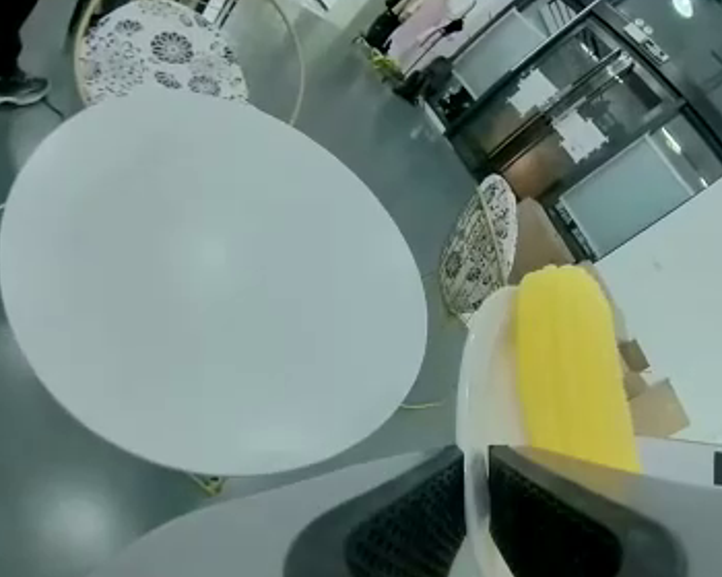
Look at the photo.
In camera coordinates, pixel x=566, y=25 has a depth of 2.63 m.
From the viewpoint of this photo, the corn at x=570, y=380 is 0.11 m away.
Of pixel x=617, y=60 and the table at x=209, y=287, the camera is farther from pixel x=617, y=60.
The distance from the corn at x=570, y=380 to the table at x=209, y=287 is 0.30 m.
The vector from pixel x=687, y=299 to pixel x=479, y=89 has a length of 3.55 m.
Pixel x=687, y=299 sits 1.84 m from the camera.
